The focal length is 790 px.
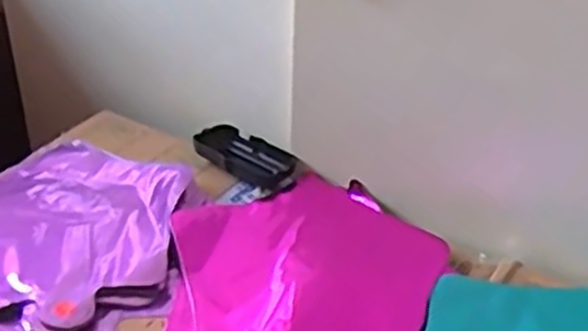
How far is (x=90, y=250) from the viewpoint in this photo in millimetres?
692

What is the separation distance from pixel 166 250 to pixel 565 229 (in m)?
0.352

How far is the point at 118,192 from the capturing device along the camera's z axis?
2.508ft

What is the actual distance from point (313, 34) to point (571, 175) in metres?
0.260

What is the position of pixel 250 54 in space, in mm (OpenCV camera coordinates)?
(-68, -172, 1214)

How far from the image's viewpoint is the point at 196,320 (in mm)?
623

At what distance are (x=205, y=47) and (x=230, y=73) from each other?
0.188ft

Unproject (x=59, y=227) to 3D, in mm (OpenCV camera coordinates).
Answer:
(-217, 57, 722)

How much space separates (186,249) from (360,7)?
26.5cm

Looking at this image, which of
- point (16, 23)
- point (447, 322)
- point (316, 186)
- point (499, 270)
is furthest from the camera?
point (16, 23)

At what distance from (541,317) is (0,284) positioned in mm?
448

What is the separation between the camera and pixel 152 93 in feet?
4.143

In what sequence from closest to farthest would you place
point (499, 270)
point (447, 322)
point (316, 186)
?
point (447, 322) → point (499, 270) → point (316, 186)

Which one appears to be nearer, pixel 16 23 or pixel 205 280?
pixel 205 280

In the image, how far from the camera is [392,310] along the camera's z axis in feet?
2.123

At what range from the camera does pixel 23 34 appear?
3.935ft

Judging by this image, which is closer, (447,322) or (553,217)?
(447,322)

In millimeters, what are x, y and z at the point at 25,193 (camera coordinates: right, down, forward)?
(-265, 28, 766)

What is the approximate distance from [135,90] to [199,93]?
4.20 inches

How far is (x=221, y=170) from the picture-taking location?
813 mm

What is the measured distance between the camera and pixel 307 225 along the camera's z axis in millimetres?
741

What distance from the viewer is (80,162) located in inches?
32.54

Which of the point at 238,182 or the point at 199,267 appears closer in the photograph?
the point at 199,267
